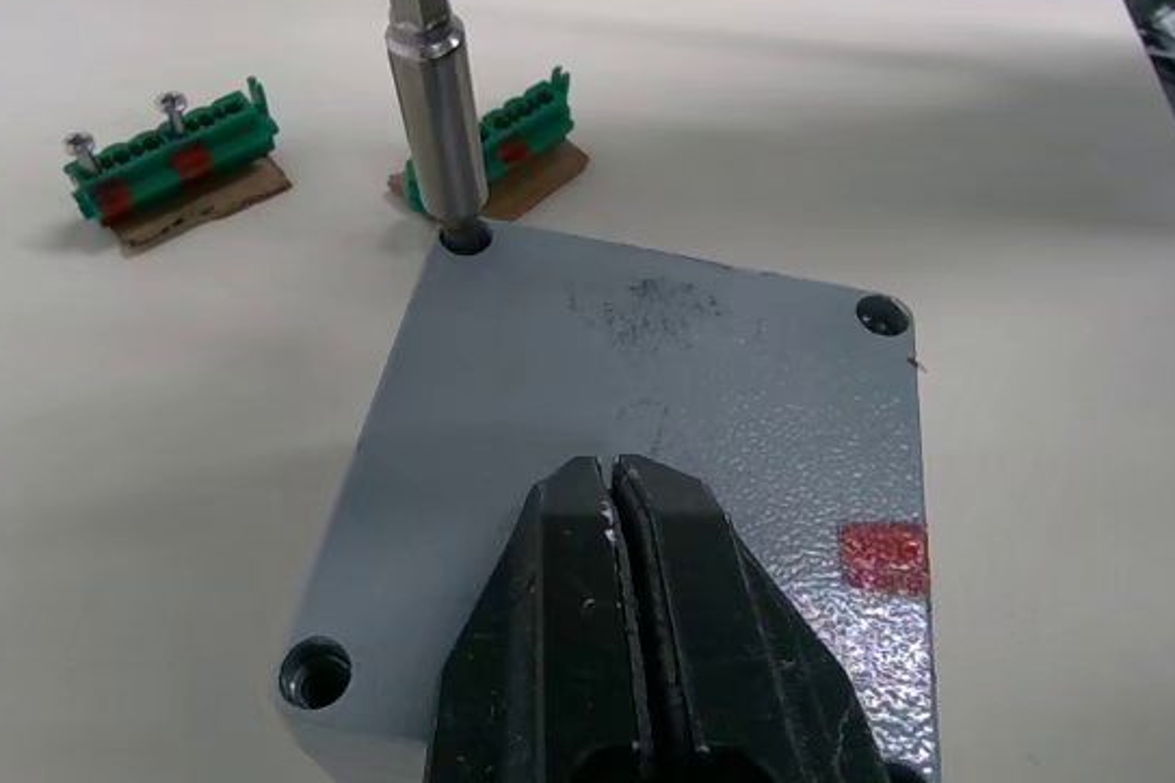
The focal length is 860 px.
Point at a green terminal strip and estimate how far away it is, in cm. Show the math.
Pixel: (230, 133)
Endpoints: (76, 202), (267, 111)
Size in the image = sqrt((267 - 76)**2 + (202 - 111)**2) = 212 px
Actual size ~ 4.9 cm
Distance = focal length * actual size / size in the image = 860 * 4.9 / 212 = 19.9 cm
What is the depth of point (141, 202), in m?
0.191
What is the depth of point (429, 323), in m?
0.115
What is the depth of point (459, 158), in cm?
13.2
